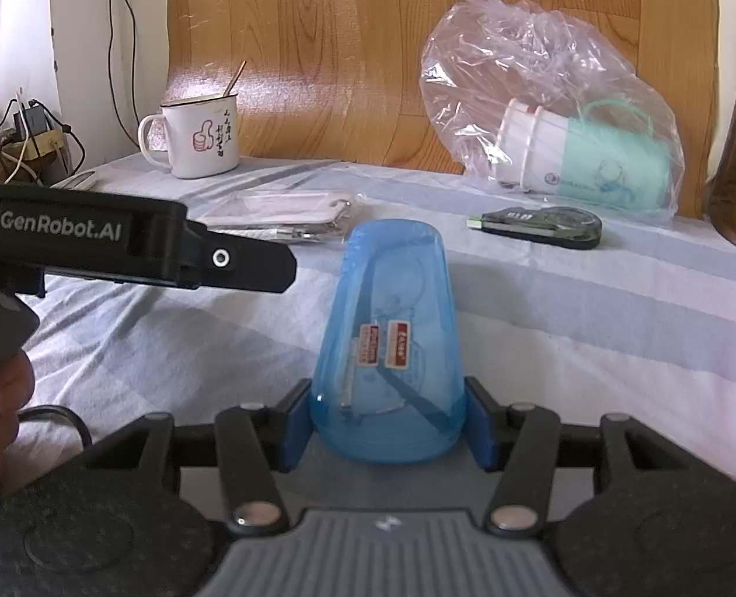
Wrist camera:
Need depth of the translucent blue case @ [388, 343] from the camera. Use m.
0.128

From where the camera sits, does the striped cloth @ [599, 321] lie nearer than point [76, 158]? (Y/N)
Y

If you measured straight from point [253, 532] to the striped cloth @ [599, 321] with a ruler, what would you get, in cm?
19.3

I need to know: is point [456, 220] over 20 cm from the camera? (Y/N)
Y

